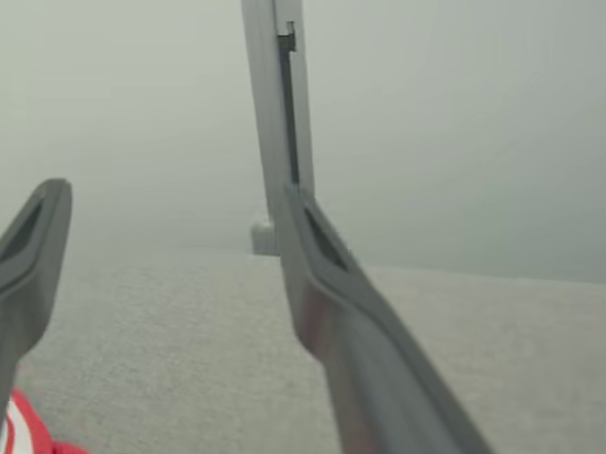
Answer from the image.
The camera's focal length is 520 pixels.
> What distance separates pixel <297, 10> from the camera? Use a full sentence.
From the viewpoint of this photo, pixel <297, 10> is 559 millimeters away.
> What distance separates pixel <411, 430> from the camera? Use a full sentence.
From the viewpoint of this photo, pixel <411, 430> is 71 millimeters away.
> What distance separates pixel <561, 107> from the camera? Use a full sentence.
From the viewpoint of this photo, pixel <561, 107> is 564 millimeters away.
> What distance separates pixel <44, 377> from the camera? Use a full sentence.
From the viewpoint of this photo, pixel <44, 377> is 295 millimeters away.
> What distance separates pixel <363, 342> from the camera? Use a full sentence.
From the viewpoint of this photo, pixel <363, 342> is 80 millimeters away.
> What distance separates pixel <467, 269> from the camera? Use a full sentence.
From the viewpoint of this photo, pixel <467, 269> is 682 millimeters away.
